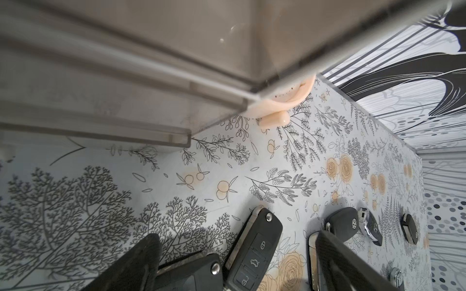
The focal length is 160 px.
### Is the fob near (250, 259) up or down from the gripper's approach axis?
down

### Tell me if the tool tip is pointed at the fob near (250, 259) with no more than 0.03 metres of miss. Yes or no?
No

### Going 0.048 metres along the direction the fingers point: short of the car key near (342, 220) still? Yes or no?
Yes

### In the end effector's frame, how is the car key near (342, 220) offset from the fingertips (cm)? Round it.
right 14, down 9, forward 9

